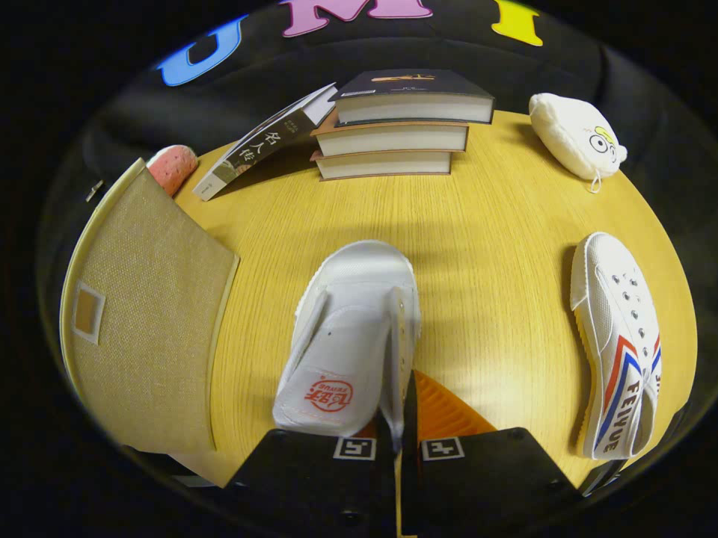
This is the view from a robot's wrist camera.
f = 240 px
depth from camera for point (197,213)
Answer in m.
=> ~0.374 m
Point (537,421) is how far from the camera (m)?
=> ~0.115 m
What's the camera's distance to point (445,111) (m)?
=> ~0.195 m
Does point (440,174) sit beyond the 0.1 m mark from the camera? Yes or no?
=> yes
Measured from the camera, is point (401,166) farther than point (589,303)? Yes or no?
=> yes
